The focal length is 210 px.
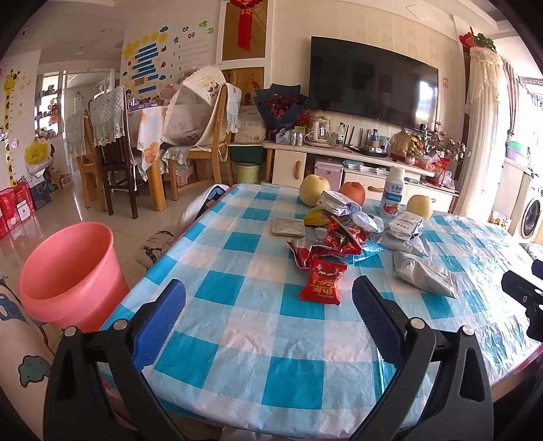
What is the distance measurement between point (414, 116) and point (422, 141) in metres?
0.241

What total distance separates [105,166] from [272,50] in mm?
1682

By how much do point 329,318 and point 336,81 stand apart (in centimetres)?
178.7

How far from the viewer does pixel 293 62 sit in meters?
1.407

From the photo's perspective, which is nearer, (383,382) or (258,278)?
(383,382)

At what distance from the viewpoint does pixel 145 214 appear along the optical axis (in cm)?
139.5

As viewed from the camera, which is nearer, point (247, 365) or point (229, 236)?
point (247, 365)

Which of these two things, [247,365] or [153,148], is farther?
[153,148]

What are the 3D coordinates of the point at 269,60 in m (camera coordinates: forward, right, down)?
(1.431, 0.008, -1.410)

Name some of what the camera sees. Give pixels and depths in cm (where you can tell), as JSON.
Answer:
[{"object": "pink bucket", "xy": [68, 271]}, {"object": "red apple", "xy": [353, 192], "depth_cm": 48.5}, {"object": "flat silver packet", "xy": [288, 226], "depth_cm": 40.7}, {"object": "grey-white pouch", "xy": [422, 275], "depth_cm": 25.6}, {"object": "yellow pear", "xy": [314, 190], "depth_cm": 48.5}, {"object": "table", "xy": [218, 373], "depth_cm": 15.9}]

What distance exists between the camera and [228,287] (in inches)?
10.57

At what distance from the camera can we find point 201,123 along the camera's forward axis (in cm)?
134.3

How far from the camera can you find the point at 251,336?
0.203 meters

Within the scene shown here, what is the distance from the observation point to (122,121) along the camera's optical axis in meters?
0.917

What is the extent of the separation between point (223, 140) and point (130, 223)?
1.010 m

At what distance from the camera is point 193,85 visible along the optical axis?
1095 millimetres

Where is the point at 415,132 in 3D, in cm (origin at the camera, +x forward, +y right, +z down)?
(141.0, 133.7, -80.4)

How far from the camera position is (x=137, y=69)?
1.630m
